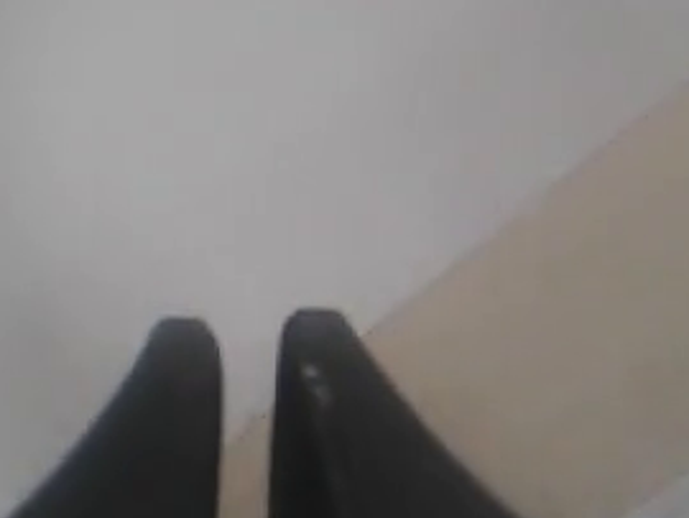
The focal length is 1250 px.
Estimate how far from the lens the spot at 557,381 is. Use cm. About 84.2 cm.
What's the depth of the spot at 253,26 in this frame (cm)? About 81.1 cm.
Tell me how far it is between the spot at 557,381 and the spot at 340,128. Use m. About 0.222 m.
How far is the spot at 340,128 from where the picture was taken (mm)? About 878 mm.
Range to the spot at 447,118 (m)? About 0.933 m.
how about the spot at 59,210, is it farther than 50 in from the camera No.
